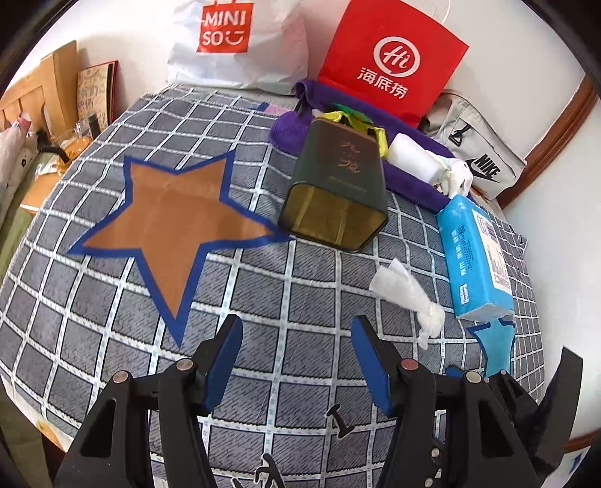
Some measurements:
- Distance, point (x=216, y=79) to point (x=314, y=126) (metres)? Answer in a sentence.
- The estimated distance from point (x=314, y=126) to point (x=216, y=79) is 0.241m.
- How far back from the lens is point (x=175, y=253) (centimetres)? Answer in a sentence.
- Point (x=175, y=253) has a depth from the camera of 16.3cm.
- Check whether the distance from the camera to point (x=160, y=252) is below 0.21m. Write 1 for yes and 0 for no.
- 1
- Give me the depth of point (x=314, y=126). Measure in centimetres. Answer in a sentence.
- Point (x=314, y=126) sits 20.1cm from the camera.
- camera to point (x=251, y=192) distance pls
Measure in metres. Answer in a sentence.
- Looking through the camera, point (x=251, y=192) is about 0.209m away.
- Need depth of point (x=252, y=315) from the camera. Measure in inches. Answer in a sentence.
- The depth of point (x=252, y=315) is 6.3in.
